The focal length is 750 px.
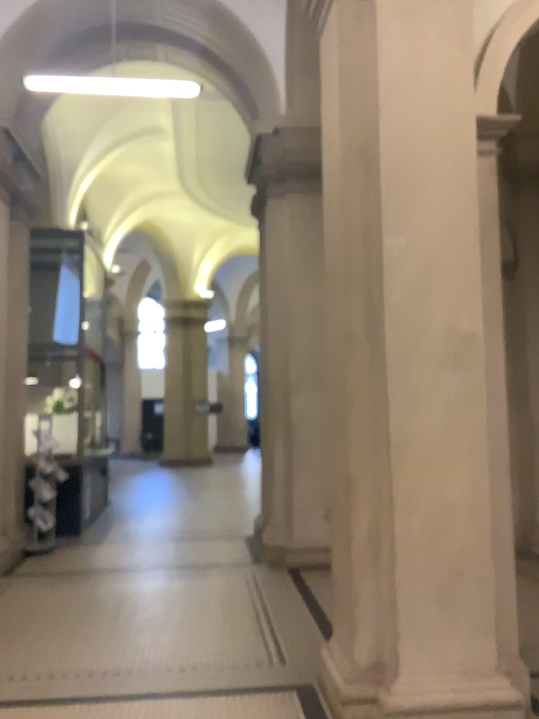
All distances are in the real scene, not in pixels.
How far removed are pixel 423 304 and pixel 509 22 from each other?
5.82ft

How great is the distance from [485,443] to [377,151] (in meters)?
1.67

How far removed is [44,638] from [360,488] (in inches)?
98.4

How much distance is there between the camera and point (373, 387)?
3942 millimetres

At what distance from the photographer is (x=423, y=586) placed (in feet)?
12.5

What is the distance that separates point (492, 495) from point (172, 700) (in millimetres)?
2040

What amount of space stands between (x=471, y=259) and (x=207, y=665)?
2.85 m

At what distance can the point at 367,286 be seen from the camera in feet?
13.2

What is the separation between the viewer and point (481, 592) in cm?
397

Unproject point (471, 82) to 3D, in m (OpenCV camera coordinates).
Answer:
(1.13, -1.55, 4.10)

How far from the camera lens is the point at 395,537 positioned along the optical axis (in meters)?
3.85

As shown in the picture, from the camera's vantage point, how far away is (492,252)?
411 cm

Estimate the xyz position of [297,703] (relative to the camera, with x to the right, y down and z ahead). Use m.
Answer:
(0.15, 1.82, 4.04)

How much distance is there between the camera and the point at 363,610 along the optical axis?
13.1 feet

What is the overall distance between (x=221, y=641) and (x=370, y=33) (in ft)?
12.6

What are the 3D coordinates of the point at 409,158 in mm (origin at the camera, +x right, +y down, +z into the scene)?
(748, -1077, 3942)

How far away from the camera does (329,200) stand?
175 inches

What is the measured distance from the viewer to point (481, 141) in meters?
4.06

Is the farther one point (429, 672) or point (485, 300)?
point (485, 300)
